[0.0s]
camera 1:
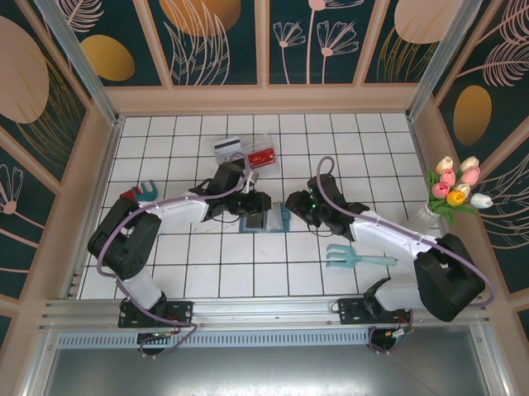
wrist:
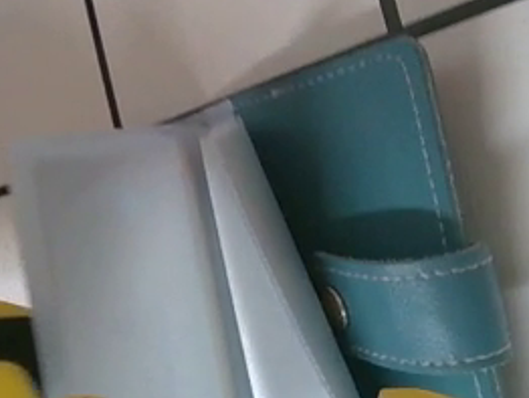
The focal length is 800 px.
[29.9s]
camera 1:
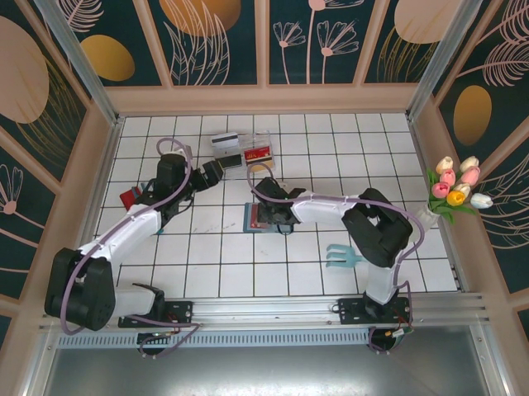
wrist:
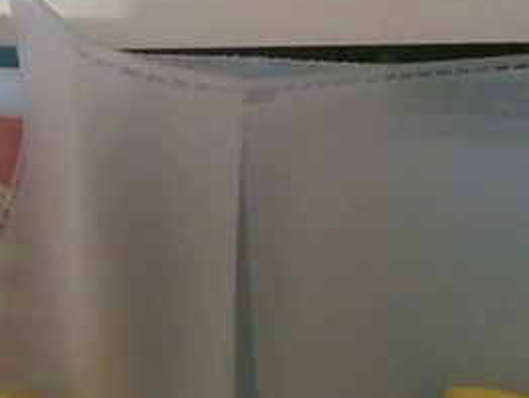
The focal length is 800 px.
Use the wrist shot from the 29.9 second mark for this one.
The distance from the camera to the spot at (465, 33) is 9.4 cm.
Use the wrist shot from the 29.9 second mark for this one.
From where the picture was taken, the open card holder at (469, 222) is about 8.8 cm away.
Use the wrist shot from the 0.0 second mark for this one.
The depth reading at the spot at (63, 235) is 15.7 cm.
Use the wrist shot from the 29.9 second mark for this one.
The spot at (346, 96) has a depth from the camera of 8.8 cm.
